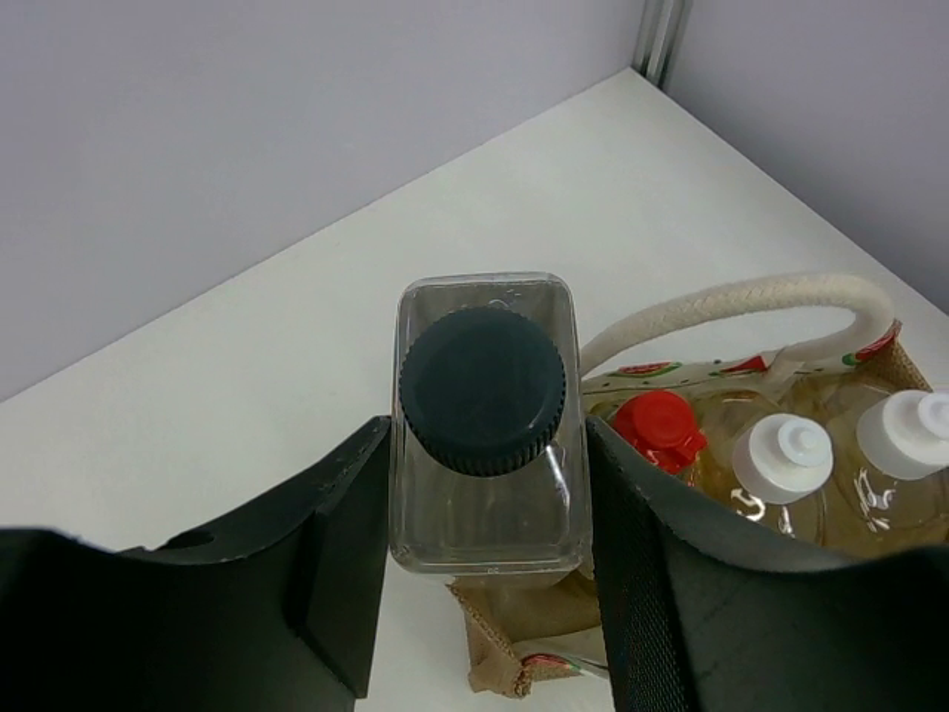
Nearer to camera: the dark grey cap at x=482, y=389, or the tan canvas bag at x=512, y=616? the dark grey cap
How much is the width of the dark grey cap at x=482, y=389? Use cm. 3.4 centimeters
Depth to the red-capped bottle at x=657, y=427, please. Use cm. 21.2 centimeters
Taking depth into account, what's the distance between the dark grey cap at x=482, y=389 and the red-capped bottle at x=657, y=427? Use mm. 114 millimeters
